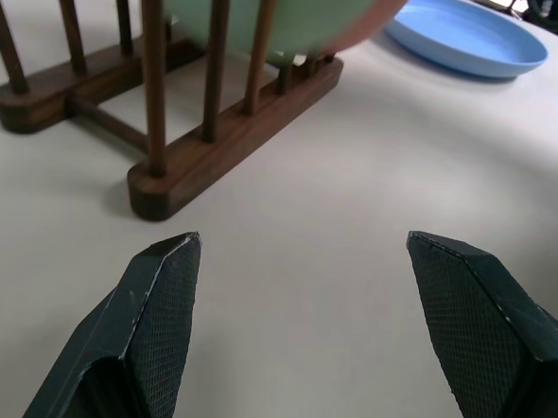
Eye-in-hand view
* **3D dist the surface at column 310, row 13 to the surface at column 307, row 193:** 9.2 centimetres
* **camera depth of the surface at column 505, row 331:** 6.3 centimetres
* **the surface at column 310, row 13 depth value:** 17.9 centimetres
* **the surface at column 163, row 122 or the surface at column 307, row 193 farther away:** The surface at column 307, row 193
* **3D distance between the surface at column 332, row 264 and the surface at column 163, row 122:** 10.0 centimetres
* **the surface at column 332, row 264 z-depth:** 18.1 centimetres
